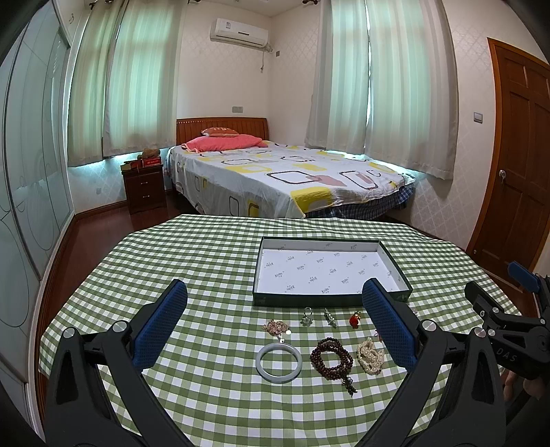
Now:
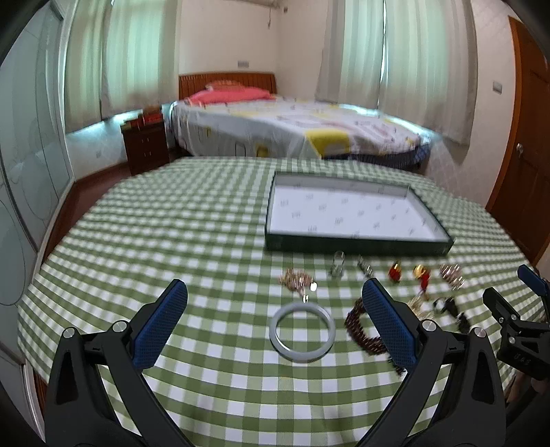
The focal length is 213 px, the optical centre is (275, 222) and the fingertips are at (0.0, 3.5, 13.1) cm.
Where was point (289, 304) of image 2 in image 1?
[270, 344]
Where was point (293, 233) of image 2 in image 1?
[274, 292]
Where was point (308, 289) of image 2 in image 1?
[284, 333]
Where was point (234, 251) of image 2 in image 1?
[230, 305]
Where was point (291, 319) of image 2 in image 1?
[271, 354]
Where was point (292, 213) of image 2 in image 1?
[275, 273]
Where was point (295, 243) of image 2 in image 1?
[276, 299]
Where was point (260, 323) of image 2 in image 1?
[249, 357]
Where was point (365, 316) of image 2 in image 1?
[326, 353]
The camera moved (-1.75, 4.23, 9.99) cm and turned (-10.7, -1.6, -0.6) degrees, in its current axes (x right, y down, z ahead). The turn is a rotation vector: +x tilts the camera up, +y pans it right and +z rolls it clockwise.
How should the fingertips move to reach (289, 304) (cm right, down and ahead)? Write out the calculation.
Match in image 1: (270, 344)
Lens distortion: too large to triangulate
Depth by eye ≈ 22.3 cm
Right of the camera ≈ 1.6 cm
Down from the camera ≈ 9.1 cm
From the fingertips = (right, down, depth) − fingertips = (1.6, 9.1, 22.3) − (0.0, 3.5, 13.1) = (1.6, 5.6, 9.2) cm
Between the fingers? no
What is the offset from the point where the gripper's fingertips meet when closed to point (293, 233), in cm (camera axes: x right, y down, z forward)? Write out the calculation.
Match in image 1: (274, 292)
Lens distortion: too large to triangulate
Depth by eye ≈ 27.5 cm
Right of the camera = (x − centre x) × depth ÷ focal length = (293 − 275) × 27.5 ÷ 213 = 2.3 cm
Down from the camera = (y − centre y) × depth ÷ focal length = (233 − 222) × 27.5 ÷ 213 = 1.4 cm
From the fingertips = (right, down, depth) − fingertips = (2.3, 1.4, 27.5) − (0.0, 3.5, 13.1) = (2.3, -2.1, 14.4) cm
Between the fingers? no
